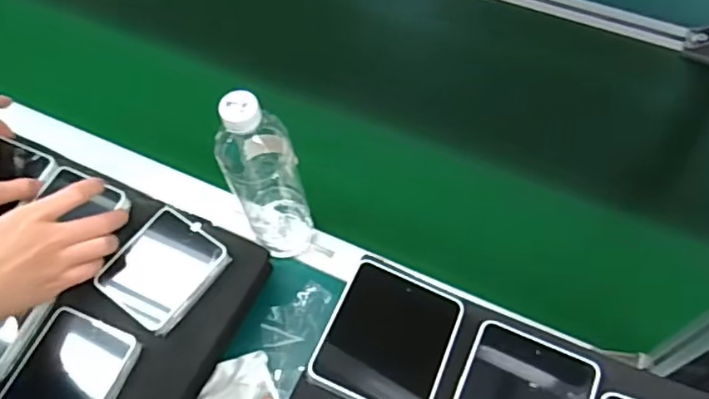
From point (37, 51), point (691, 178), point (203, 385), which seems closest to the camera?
point (203, 385)

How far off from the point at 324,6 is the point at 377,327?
1.546m

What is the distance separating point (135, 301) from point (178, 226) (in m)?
0.081

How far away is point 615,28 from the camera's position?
0.854 metres

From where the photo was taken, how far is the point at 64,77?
4.041ft

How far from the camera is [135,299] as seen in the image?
1.846 ft

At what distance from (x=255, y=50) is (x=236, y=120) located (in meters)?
1.946

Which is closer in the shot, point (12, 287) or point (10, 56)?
point (12, 287)

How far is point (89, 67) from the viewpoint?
124.4cm

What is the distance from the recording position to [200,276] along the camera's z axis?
0.571 metres

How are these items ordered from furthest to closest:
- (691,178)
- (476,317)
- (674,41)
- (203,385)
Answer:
1. (691,178)
2. (674,41)
3. (203,385)
4. (476,317)

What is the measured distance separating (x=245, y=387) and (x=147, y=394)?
9.2 cm

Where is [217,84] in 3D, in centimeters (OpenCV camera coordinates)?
(-30.9, -26.0, 137.5)

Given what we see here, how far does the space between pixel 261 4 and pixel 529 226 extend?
1437mm

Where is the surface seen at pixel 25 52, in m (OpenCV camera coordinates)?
(-0.635, -0.284, 1.176)

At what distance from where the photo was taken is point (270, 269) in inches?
25.49

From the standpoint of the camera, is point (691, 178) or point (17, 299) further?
point (691, 178)

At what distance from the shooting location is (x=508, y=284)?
3.834 feet

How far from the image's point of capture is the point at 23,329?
1.830ft

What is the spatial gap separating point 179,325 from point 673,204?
0.745 meters

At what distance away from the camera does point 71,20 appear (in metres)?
1.196

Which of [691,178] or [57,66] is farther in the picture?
[57,66]

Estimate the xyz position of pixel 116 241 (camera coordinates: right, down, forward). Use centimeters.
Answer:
(-22.6, 4.0, 57.8)
